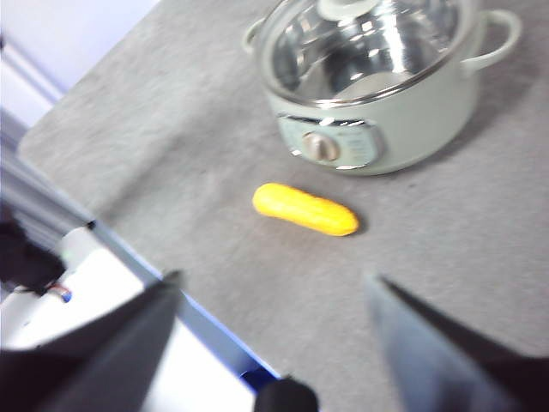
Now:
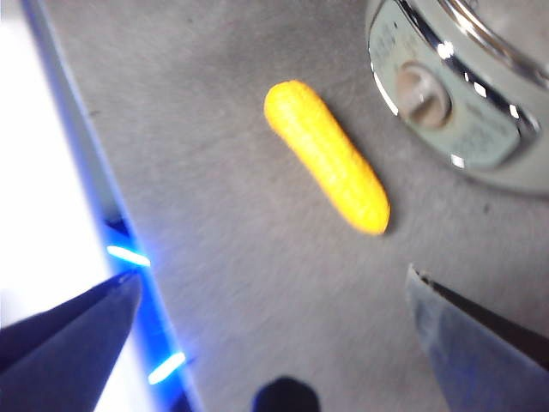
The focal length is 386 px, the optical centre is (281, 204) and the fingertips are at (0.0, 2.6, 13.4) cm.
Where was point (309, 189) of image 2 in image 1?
[306, 235]
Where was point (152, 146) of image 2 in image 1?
[205, 267]
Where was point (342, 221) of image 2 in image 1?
[335, 239]
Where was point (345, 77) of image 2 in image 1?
[294, 172]
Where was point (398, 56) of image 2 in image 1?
[299, 137]
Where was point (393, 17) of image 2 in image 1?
[293, 126]
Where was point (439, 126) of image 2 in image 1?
[339, 154]
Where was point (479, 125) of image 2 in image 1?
[350, 139]
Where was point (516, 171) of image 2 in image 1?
[394, 151]
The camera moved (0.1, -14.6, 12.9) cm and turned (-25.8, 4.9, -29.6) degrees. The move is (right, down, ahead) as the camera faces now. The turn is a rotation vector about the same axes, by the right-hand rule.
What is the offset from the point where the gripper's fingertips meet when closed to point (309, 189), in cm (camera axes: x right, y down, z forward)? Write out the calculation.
Match in image 1: (306, 235)
Lens distortion: small
Corrected for the turn = (306, 235) rotated by (25.8, -4.9, 29.6) degrees = (301, 63)
Parallax in y = 63 − 189 = -126 px
Pixels from centre = 63 − 204 = -141 px
Depth = (focal length × move down − pixels from centre × move ahead) ÷ parallax = (386 × (-14.6) − (-141) × 12.9) ÷ (-126) = (-5635.6 − (-1818.9)) ÷ (-126) = -3816.7 ÷ (-126) = 30.3 cm
Right of the camera = (x − centre x) × depth ÷ focal length = (309 − 281) × 30.3 ÷ 386 = 2.2 cm
Down from the camera = (y − centre y) × depth ÷ focal length = (189 − 204) × 30.3 ÷ 386 = -1.2 cm
Offset = (right, down, depth) − fingertips = (2.2, -1.2, 30.3) − (0.0, 2.6, 13.4) = (2.2, -3.8, 16.9) cm
Between the fingers? no
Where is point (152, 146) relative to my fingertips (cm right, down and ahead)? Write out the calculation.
Match in image 1: (205, 267)
Lens distortion: small
Corrected for the turn = (205, 267) rotated by (25.8, -4.9, 29.6) degrees = (190, 37)
Parallax in y = 37 − 146 = -109 px
Pixels from centre = 37 − 204 = -167 px
Depth = (focal length × move down − pixels from centre × move ahead) ÷ parallax = (386 × (-14.6) − (-167) × 12.9) ÷ (-109) = (-5635.6 − (-2154.3)) ÷ (-109) = -3481.3 ÷ (-109) = 31.9 cm
Right of the camera = (x − centre x) × depth ÷ focal length = (152 − 281) × 31.9 ÷ 386 = -10.7 cm
Down from the camera = (y − centre y) × depth ÷ focal length = (146 − 204) × 31.9 ÷ 386 = -4.8 cm
Offset = (right, down, depth) − fingertips = (-10.7, -4.8, 31.9) − (0.0, 2.6, 13.4) = (-10.7, -7.4, 18.5) cm
Between the fingers? no
